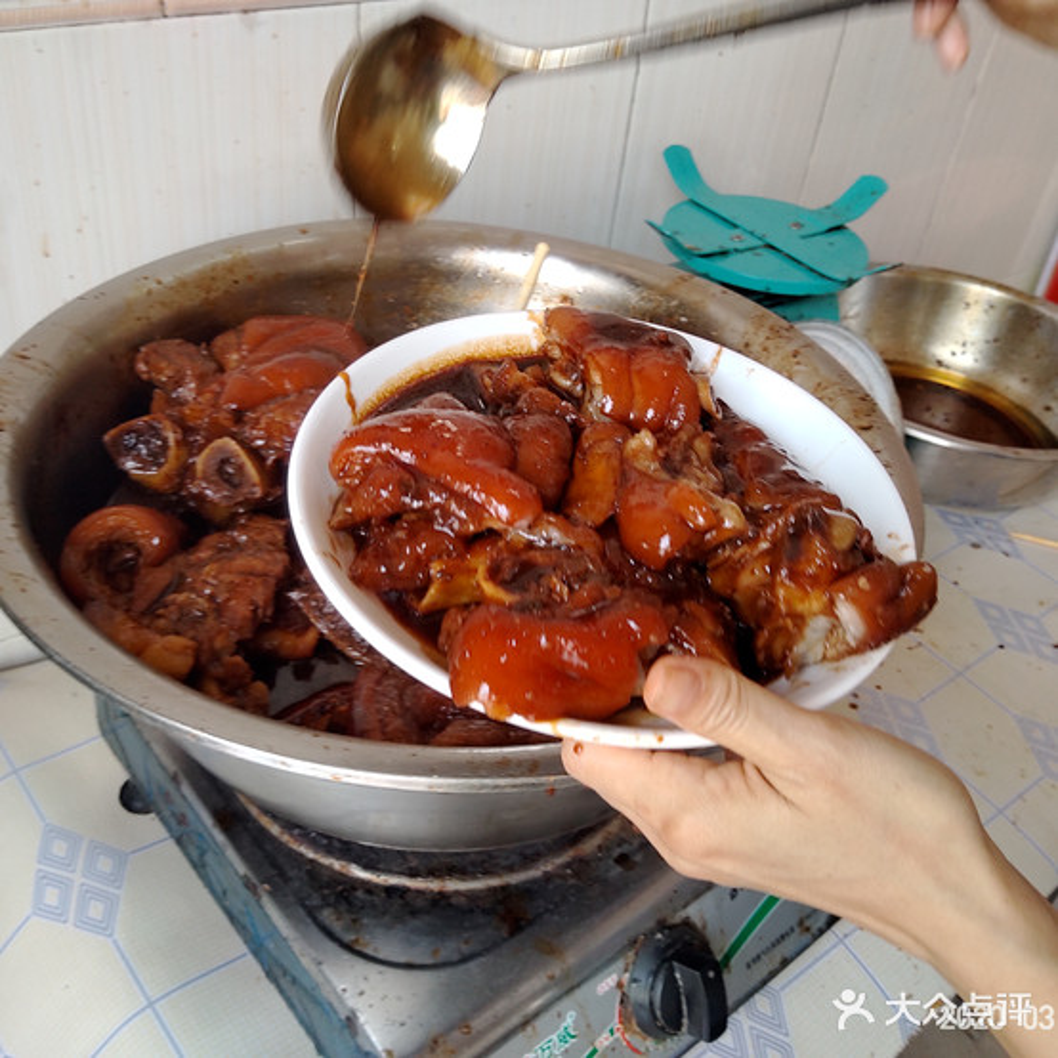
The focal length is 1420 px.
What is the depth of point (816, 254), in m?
0.815
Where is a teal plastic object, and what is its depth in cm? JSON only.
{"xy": [766, 235], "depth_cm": 82.2}
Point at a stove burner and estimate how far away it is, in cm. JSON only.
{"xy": [438, 887], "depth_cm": 57.7}
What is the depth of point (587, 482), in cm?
56.1
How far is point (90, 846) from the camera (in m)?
0.694
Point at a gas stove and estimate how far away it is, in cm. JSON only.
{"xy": [470, 927], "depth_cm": 56.7}
